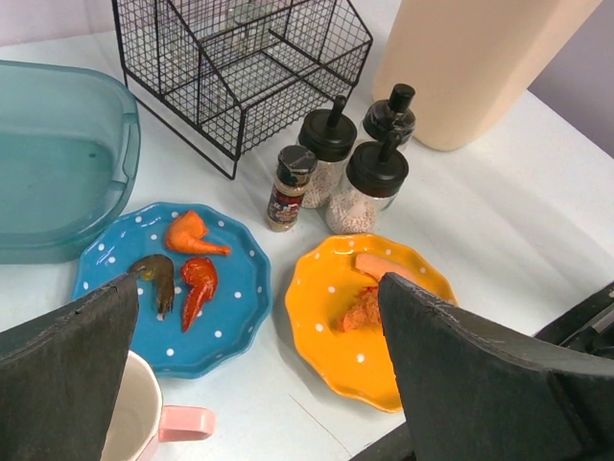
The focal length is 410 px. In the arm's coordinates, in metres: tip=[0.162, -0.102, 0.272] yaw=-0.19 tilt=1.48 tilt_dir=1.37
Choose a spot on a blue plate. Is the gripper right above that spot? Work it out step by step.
Blue plate: pixel (183, 354)
Where the gripper would land: (220, 424)
Offset right in the picture: about -0.038 m
Offset up in the picture: about 0.058 m
Picture right, in the arm's axes = (cos(yaw), sin(yaw)) = (cos(-0.19), sin(-0.19)) = (0.982, -0.189)
Picture up, in the arm's axes = (-sin(yaw), cos(yaw)) = (0.189, 0.982)
Move = offset right * picture right + offset up * picture up = -0.038 * (0.982, -0.189) + 0.058 * (0.189, 0.982) = (-0.026, 0.064) m
Target = tip + move = (0.162, -0.102) + (-0.026, 0.064) = (0.136, -0.038) m
Distance to move = sqrt((-0.026)^2 + 0.064^2) = 0.069 m
Lined up (within 0.02 m)? 0.069 >= 0.02, so no
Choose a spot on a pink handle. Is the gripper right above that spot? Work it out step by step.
Pink handle: pixel (186, 422)
Where the gripper would land: (220, 424)
Offset right in the picture: about -0.026 m
Offset up in the picture: about -0.016 m
Picture right, in the arm's axes = (cos(yaw), sin(yaw)) = (cos(-0.19), sin(-0.19)) = (0.982, -0.189)
Picture up, in the arm's axes = (-sin(yaw), cos(yaw)) = (0.189, 0.982)
Move = offset right * picture right + offset up * picture up = -0.026 * (0.982, -0.189) + (-0.016) * (0.189, 0.982) = (-0.029, -0.011) m
Target = tip + move = (0.162, -0.102) + (-0.029, -0.011) = (0.133, -0.113) m
Distance to move = sqrt((-0.029)^2 + (-0.011)^2) = 0.031 m
Lined up (within 0.02 m)? 0.031 >= 0.02, so no
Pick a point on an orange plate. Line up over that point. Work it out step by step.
Orange plate: pixel (347, 355)
Where the gripper would land: (220, 424)
Offset right in the picture: about 0.125 m
Offset up in the picture: about 0.065 m
Picture right, in the arm's axes = (cos(yaw), sin(yaw)) = (cos(-0.19), sin(-0.19)) = (0.982, -0.189)
Picture up, in the arm's axes = (-sin(yaw), cos(yaw)) = (0.189, 0.982)
Move = offset right * picture right + offset up * picture up = 0.125 * (0.982, -0.189) + 0.065 * (0.189, 0.982) = (0.135, 0.040) m
Target = tip + move = (0.162, -0.102) + (0.135, 0.040) = (0.297, -0.062) m
Distance to move = sqrt(0.135^2 + 0.040^2) = 0.141 m
Already lined up (within 0.02 m)? 0.141 >= 0.02, so no
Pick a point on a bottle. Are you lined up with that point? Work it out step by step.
Bottle: pixel (328, 133)
Where the gripper would land: (220, 424)
Offset right in the picture: about 0.098 m
Offset up in the picture: about 0.271 m
Picture right, in the arm's axes = (cos(yaw), sin(yaw)) = (cos(-0.19), sin(-0.19)) = (0.982, -0.189)
Picture up, in the arm's axes = (-sin(yaw), cos(yaw)) = (0.189, 0.982)
Move = offset right * picture right + offset up * picture up = 0.098 * (0.982, -0.189) + 0.271 * (0.189, 0.982) = (0.147, 0.248) m
Target = tip + move = (0.162, -0.102) + (0.147, 0.248) = (0.309, 0.146) m
Distance to move = sqrt(0.147^2 + 0.248^2) = 0.288 m
Lined up (within 0.02 m)? 0.288 >= 0.02, so no
